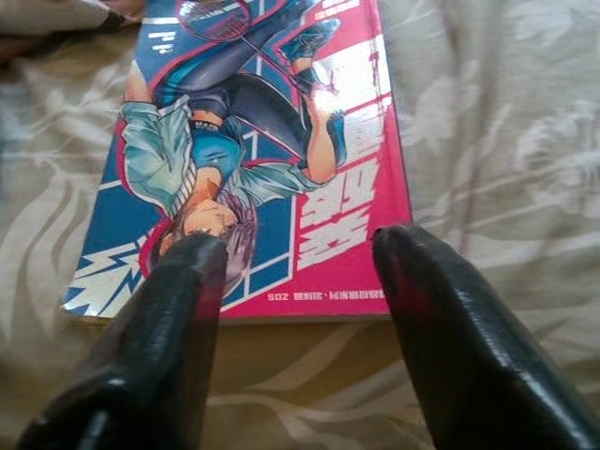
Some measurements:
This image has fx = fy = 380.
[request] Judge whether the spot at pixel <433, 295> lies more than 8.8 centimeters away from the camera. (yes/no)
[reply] no
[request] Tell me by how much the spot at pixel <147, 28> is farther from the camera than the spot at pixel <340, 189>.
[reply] 5.5 centimeters
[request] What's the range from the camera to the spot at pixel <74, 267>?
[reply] 15.7 centimeters
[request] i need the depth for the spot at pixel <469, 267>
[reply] 7.3 centimeters
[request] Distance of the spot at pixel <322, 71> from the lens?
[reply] 17.9 centimeters
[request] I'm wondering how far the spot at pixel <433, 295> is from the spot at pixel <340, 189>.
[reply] 8.4 centimeters
